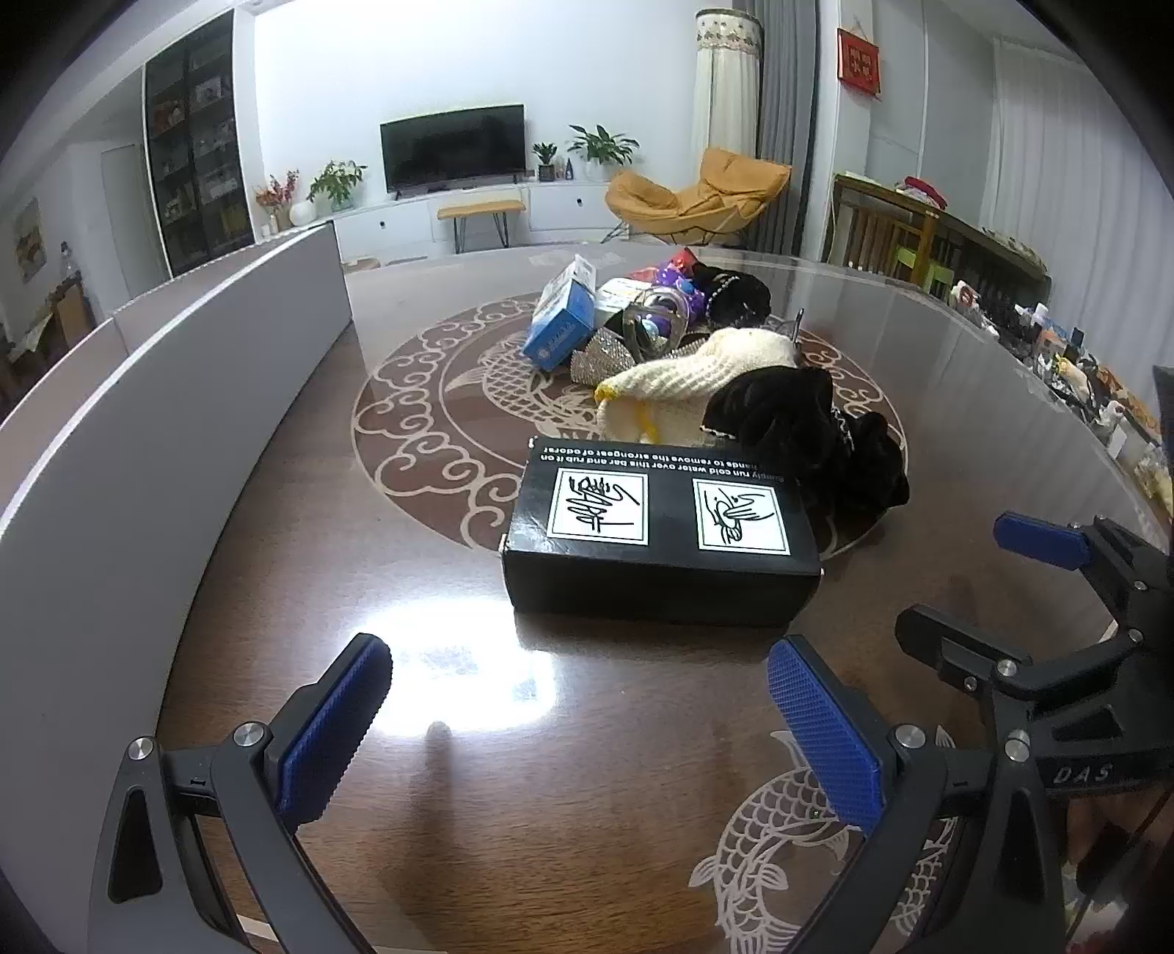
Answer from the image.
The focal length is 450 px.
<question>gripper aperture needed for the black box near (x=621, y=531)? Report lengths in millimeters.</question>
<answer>57 millimeters.</answer>
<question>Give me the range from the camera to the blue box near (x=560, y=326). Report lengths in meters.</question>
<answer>0.230 meters.</answer>
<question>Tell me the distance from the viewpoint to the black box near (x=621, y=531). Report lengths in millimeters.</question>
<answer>127 millimeters.</answer>
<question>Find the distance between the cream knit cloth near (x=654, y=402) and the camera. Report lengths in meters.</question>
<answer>0.173 meters.</answer>
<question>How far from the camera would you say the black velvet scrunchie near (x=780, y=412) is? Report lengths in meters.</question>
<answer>0.135 meters.</answer>
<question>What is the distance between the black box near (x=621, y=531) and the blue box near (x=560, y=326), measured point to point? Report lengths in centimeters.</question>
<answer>14.8 centimeters.</answer>
